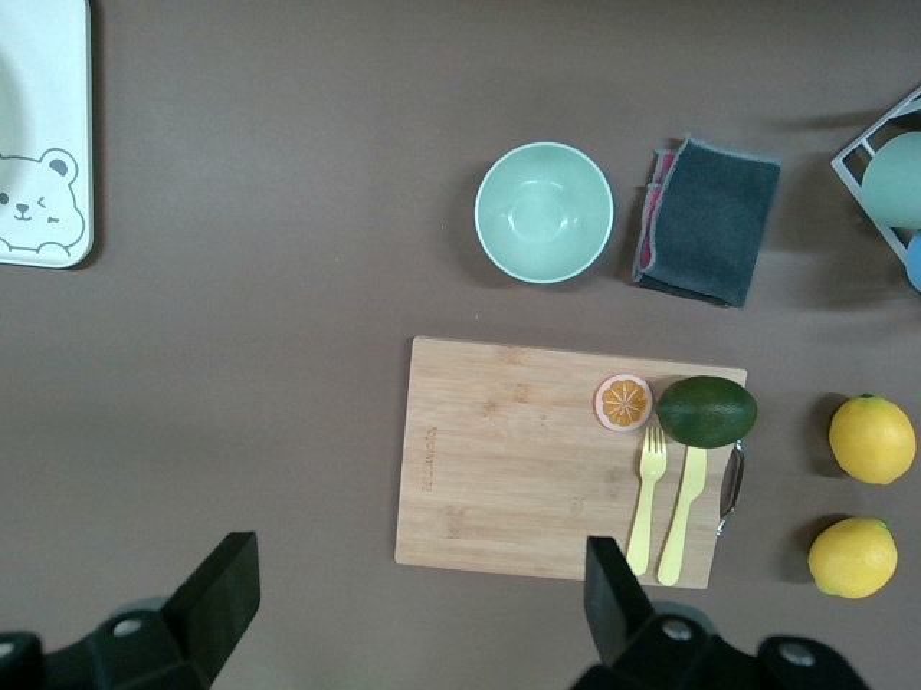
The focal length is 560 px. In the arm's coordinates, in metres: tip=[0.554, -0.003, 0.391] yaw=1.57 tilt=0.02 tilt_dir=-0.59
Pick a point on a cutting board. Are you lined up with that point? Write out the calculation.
Cutting board: at (549, 453)
Where the gripper would land: (452, 358)
Gap right in the picture ≈ 0.094 m
Gap up in the picture ≈ -0.098 m
Picture right, in the arm's axes = (cos(yaw), sin(yaw)) = (cos(1.57), sin(1.57)) = (0.001, 1.000)
Picture up, in the arm's axes = (-sin(yaw), cos(yaw)) = (-1.000, 0.001)
Move = gap right × picture right + gap up × picture up = 0.094 × (0.001, 1.000) + (-0.098) × (-1.000, 0.001) = (0.098, 0.094) m
Target = tip + move = (0.554, -0.003) + (0.098, 0.094) = (0.652, 0.091) m
Distance to move = √(0.098² + 0.094²) = 0.136 m
Lined up (within 0.02 m)? 0.136 ≥ 0.02, so no
